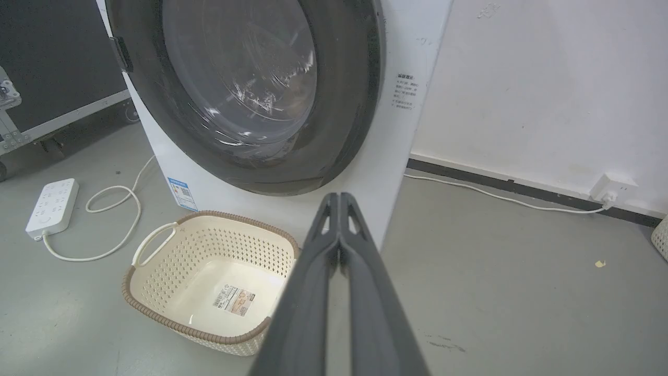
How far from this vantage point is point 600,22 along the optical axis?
0.594m

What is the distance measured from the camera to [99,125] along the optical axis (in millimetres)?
1216

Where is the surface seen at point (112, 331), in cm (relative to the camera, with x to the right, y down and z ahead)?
(-46.2, 30.9, 51.8)

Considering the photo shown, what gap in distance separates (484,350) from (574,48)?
0.798 m

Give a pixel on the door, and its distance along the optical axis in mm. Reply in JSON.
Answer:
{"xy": [240, 79], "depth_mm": 466}

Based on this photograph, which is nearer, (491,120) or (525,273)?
(525,273)

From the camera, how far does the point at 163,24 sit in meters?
0.424

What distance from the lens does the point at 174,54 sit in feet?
1.497

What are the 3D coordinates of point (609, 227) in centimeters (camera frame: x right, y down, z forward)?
(95.0, 14.1, 81.7)

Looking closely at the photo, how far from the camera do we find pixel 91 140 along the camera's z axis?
1102mm

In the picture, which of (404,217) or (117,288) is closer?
(117,288)

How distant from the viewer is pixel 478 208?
86.9 centimetres

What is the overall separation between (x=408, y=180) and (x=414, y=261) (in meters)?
0.361

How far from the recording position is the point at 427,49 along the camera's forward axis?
31.1 cm

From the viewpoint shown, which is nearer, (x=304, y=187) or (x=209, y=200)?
(x=304, y=187)

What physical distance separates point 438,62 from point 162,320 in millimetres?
922

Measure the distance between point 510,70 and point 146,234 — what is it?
3.765 ft

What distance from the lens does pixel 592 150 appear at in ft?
2.522
